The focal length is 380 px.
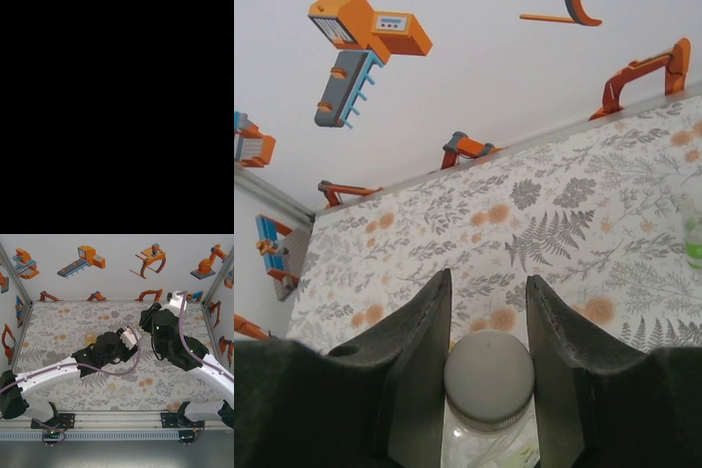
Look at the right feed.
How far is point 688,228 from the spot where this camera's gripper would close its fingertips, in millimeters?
364

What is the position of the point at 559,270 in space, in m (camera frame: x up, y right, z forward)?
(-0.056, 0.139, 0.576)

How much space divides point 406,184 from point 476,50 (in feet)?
1.124

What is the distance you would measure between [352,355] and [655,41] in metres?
0.667

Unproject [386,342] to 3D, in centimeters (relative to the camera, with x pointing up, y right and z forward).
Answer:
(-2.3, -1.7, 8.3)

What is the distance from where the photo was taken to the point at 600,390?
5.1 centimetres

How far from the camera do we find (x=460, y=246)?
2.272 ft

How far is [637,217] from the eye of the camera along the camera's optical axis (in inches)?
21.72

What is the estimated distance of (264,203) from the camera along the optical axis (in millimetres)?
920

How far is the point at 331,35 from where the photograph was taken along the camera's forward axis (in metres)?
0.594

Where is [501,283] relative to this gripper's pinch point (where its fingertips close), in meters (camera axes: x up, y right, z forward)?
(-0.061, 0.046, 0.468)

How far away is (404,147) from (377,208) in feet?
0.499

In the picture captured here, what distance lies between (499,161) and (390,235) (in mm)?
268

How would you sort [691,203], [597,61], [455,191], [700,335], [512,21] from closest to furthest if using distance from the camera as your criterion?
1. [691,203]
2. [700,335]
3. [512,21]
4. [597,61]
5. [455,191]

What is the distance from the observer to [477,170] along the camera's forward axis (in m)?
0.761

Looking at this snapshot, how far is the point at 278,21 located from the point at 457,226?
0.420 m

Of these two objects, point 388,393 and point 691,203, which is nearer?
point 388,393

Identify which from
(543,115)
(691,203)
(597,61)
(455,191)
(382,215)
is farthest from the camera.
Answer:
(382,215)

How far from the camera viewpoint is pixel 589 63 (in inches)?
23.96

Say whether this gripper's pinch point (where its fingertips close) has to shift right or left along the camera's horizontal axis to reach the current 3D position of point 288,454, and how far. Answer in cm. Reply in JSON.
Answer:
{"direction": "left", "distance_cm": 2.7}

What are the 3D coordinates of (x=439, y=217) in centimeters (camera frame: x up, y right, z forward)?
(3.3, -5.5, 75.3)

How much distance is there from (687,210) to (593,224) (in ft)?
0.562

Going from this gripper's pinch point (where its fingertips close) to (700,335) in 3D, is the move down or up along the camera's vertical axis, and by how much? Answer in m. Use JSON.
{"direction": "down", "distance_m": 0.105}

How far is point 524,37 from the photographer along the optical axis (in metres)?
0.577

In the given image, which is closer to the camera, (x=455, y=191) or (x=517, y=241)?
(x=517, y=241)

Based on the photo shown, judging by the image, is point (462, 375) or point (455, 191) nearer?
point (462, 375)

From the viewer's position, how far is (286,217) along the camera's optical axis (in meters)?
0.967
